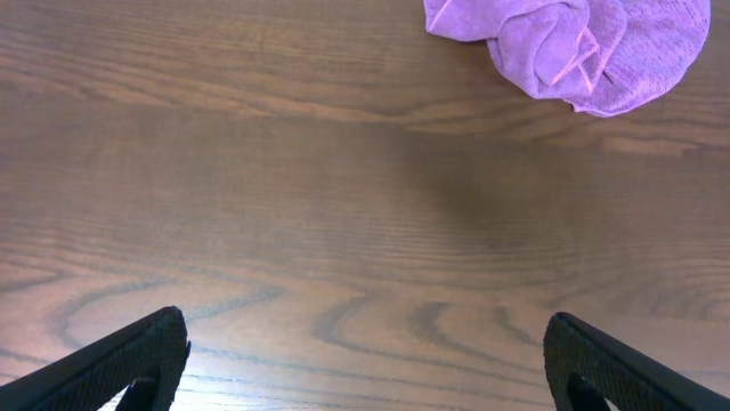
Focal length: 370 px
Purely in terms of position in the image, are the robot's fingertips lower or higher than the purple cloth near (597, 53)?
lower
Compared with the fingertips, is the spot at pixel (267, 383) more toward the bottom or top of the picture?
bottom
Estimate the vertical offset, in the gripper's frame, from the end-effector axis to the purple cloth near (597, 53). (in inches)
up by 2.2 inches
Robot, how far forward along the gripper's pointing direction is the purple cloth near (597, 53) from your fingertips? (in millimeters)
364 millimeters
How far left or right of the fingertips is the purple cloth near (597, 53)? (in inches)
right by 10.0 inches
